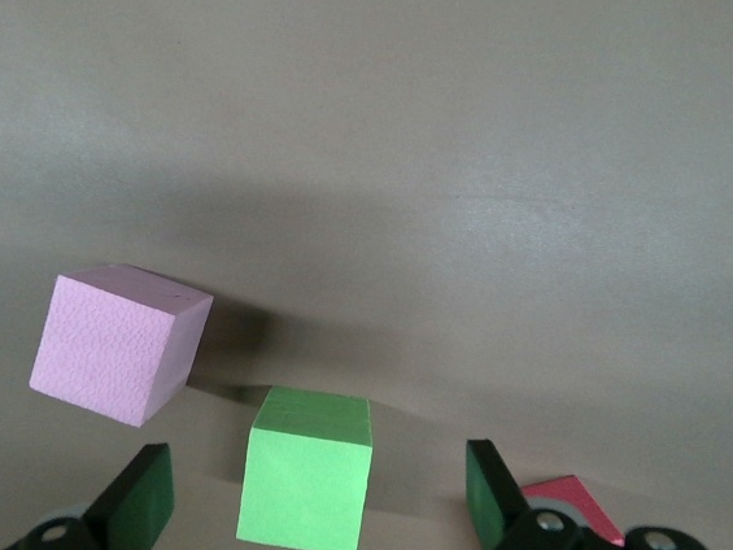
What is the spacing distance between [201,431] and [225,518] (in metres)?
0.06

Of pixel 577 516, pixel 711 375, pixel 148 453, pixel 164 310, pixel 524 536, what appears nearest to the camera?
pixel 524 536

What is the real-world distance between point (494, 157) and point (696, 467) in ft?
0.71

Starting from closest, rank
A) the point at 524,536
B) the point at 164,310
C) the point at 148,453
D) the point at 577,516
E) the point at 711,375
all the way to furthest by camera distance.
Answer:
the point at 524,536 → the point at 148,453 → the point at 164,310 → the point at 577,516 → the point at 711,375

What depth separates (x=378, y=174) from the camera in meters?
0.28

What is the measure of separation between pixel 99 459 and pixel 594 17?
392mm

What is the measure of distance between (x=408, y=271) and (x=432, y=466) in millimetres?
119

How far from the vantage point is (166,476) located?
0.15 m

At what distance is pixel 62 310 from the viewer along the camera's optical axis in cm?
23.7

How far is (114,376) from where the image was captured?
0.785 ft

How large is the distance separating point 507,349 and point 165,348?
0.19 m

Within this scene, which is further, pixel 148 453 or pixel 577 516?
pixel 577 516

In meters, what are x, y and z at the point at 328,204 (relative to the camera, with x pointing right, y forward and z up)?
(-0.022, 0.288, 0.041)

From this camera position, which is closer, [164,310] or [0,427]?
[164,310]

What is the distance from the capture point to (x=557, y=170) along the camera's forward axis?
0.28m

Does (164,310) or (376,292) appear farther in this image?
(376,292)

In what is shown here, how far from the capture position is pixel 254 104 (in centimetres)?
28.3

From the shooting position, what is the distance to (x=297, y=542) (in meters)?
0.25

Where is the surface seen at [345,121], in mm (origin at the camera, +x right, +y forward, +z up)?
(-12, 282, 87)

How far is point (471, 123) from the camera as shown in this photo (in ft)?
0.92

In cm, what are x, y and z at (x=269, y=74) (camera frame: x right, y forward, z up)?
(-5.5, 28.0, 11.4)

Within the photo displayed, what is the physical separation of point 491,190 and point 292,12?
150mm

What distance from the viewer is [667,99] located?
276mm
